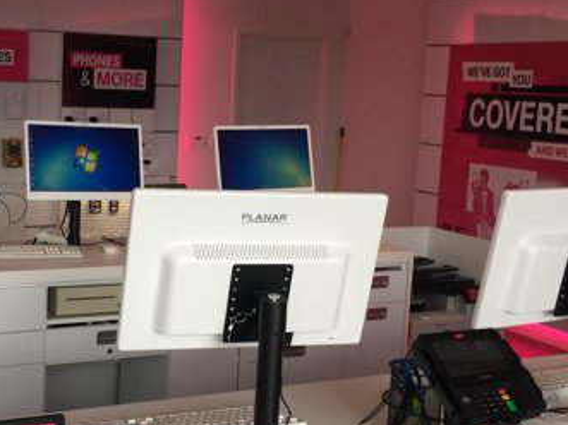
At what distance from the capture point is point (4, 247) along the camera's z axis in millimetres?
4250

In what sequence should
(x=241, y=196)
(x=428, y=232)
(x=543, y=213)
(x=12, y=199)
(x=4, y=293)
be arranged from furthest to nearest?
(x=12, y=199) → (x=428, y=232) → (x=4, y=293) → (x=543, y=213) → (x=241, y=196)

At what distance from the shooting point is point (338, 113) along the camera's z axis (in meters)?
8.77

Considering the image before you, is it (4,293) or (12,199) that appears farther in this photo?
(12,199)

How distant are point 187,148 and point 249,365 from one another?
3521 millimetres

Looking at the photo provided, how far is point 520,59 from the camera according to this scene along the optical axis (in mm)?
6705

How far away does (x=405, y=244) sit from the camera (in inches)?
221

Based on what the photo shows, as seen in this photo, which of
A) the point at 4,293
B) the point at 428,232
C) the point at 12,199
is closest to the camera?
the point at 4,293

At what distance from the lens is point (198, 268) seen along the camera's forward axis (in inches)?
82.0

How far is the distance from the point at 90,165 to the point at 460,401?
275 cm

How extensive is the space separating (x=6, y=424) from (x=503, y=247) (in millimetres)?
1404

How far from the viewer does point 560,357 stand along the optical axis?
3.36 meters

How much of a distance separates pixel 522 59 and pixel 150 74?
8.64 feet

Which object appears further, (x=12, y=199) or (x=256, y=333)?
(x=12, y=199)

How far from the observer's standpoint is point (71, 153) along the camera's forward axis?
4.50m

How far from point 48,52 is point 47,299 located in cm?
326

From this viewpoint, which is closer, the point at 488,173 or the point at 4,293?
the point at 4,293

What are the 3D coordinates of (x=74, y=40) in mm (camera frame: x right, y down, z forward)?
(-1478, -1218, 6812)

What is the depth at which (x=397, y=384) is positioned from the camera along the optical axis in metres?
2.41

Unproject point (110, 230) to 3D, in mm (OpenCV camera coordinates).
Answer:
(-901, 94, 5009)

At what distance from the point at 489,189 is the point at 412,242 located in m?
1.59

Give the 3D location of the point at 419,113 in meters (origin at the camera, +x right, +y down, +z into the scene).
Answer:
(1.08, -0.79, 7.90)

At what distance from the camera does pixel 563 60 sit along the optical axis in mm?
6380
